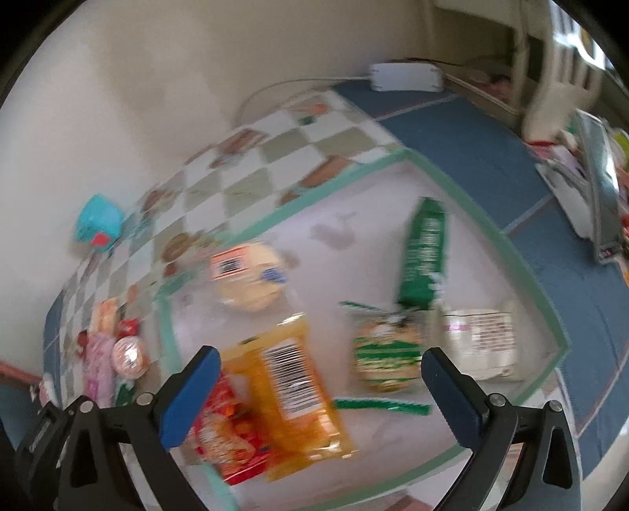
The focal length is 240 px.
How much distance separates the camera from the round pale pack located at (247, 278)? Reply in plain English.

That's 16.4 centimetres.

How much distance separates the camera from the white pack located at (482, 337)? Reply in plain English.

That's 13.1 centimetres.

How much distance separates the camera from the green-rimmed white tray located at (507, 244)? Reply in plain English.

That's 14.1 centimetres.

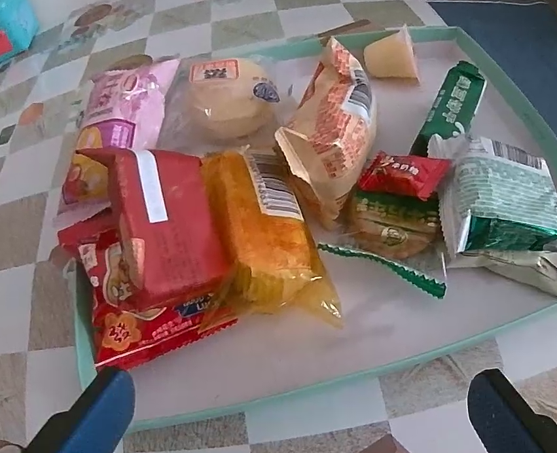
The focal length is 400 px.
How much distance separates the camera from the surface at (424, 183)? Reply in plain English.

That's 18.1 centimetres.

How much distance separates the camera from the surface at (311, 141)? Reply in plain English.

That's 17.8 centimetres.

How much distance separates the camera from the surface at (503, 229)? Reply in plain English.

That's 16.1 centimetres.

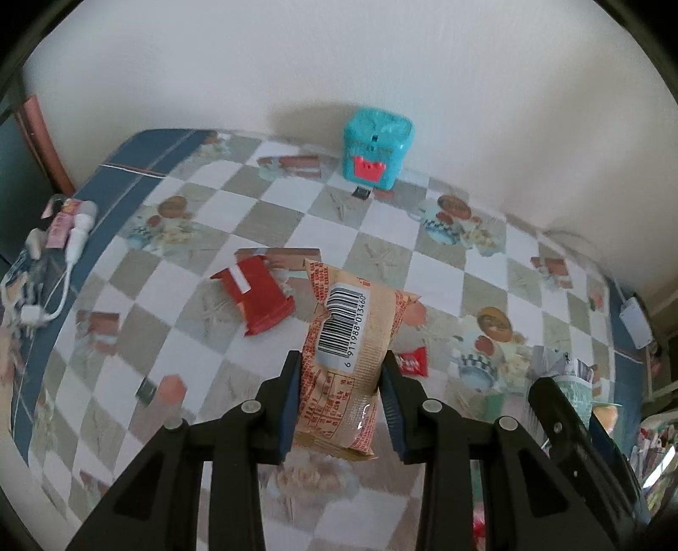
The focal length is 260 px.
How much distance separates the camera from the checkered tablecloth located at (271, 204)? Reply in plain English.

That's 29.7 centimetres.

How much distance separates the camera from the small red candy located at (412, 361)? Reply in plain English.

That's 21.1 centimetres.

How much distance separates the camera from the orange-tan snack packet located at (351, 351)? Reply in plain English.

That's 10.9 centimetres.

